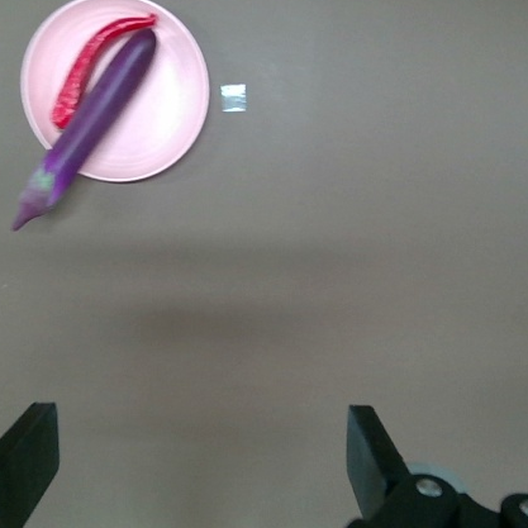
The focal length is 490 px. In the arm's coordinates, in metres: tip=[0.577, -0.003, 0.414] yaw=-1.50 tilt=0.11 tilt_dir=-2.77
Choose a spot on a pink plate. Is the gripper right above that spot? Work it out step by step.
Pink plate: pixel (157, 128)
Where the gripper would land: (215, 214)
Gap right in the image ≈ -0.063 m
Gap up in the image ≈ 0.101 m
Image right, in the arm's axes = (cos(yaw), sin(yaw)) = (cos(-1.50), sin(-1.50)) = (0.071, -0.997)
Image up, in the arm's axes = (-sin(yaw), cos(yaw)) = (0.997, 0.071)
Move = gap right × image right + gap up × image up = -0.063 × (0.071, -0.997) + 0.101 × (0.997, 0.071) = (0.096, 0.070) m
New position = tip + move = (0.577, -0.003) + (0.096, 0.070) = (0.673, 0.067) m
Length of the move = √(0.096² + 0.070²) = 0.119 m
Lined up (within 0.02 m)? 0.119 ≥ 0.02, so no
